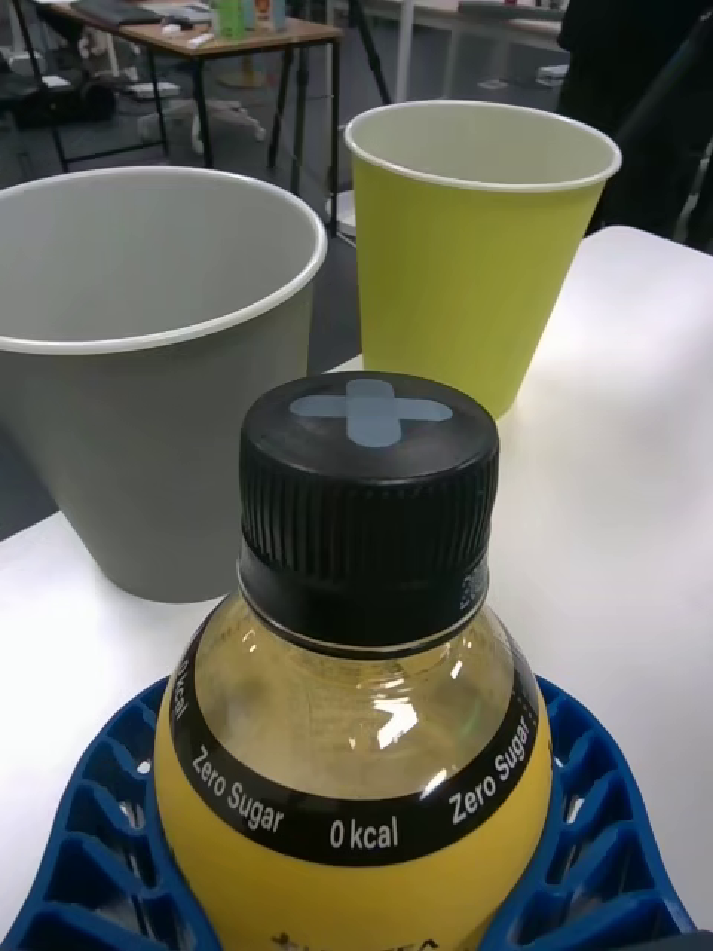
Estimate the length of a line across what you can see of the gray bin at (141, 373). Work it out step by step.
True size: about 28.5 cm
Edge pixels: (164, 168), (164, 601)
Size in the image = 601 - 168 = 433 px
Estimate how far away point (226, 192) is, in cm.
37.0
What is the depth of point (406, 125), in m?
0.51
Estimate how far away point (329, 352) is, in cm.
193.8
